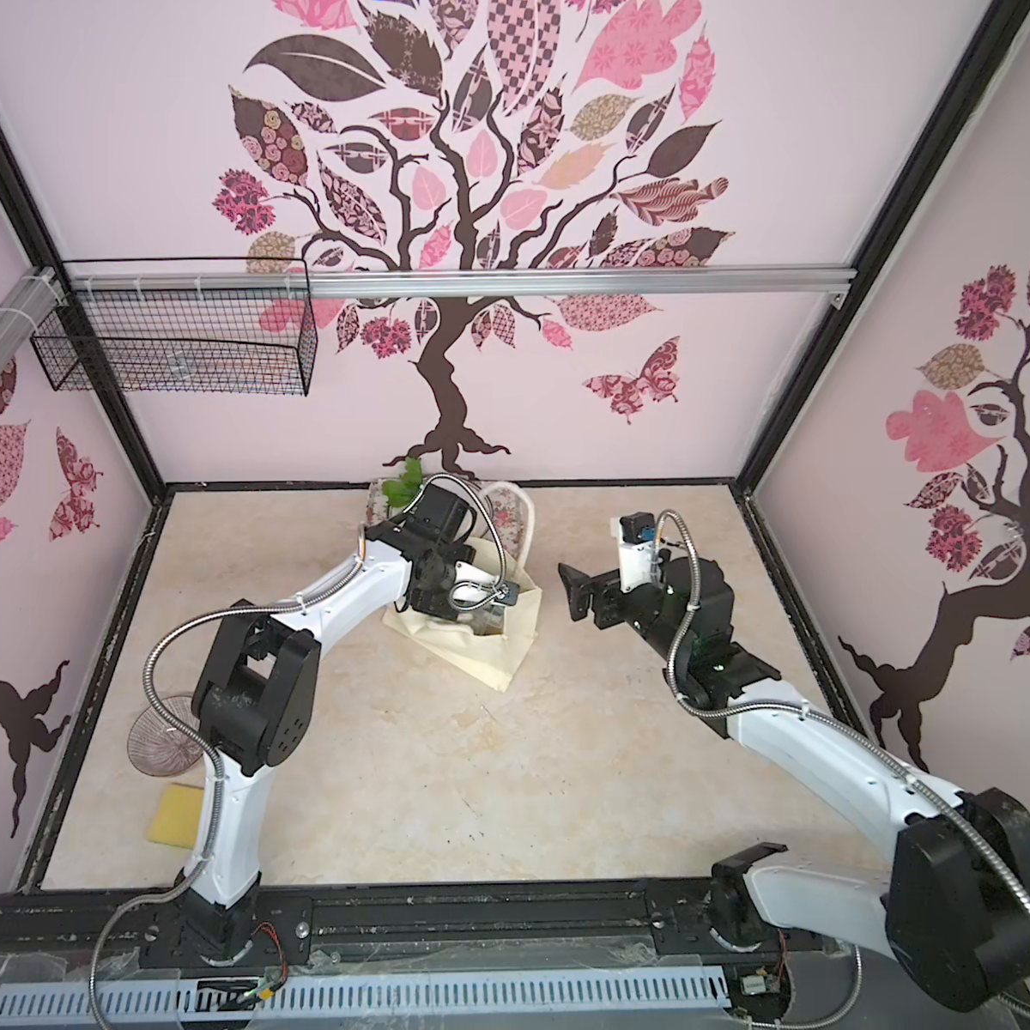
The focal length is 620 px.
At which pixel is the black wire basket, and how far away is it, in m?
(209, 325), 1.084 m
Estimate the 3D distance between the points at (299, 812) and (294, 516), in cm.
54.7
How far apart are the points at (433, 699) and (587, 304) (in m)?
0.676
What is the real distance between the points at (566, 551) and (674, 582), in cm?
50.1
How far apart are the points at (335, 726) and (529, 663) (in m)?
0.315
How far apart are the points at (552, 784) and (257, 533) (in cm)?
68.4
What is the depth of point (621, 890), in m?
0.782
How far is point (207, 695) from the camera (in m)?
0.553
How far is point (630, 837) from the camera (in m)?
0.824
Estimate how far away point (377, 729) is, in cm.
92.6
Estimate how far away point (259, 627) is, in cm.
56.5
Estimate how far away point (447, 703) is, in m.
0.946
